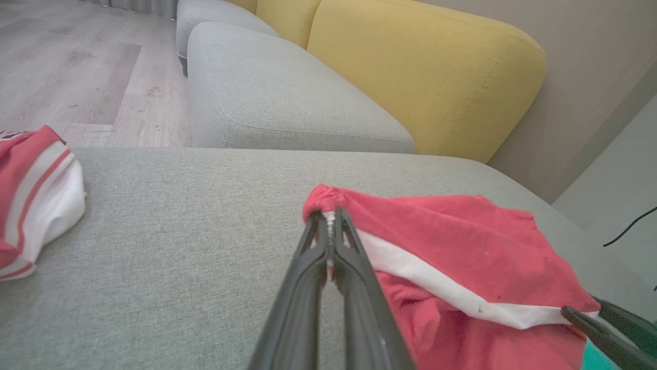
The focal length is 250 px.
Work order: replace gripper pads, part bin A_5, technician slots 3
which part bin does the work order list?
Bin A_5.
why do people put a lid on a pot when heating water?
A lid traps heat and steam, so the water boils faster.
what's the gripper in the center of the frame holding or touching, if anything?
It's pinching the edge of a red cloth with a white stripe.
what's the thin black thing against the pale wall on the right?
It looks like a black cable or cord.
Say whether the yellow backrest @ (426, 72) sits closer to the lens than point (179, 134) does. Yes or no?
yes
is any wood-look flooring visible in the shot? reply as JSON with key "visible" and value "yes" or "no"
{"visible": "yes"}
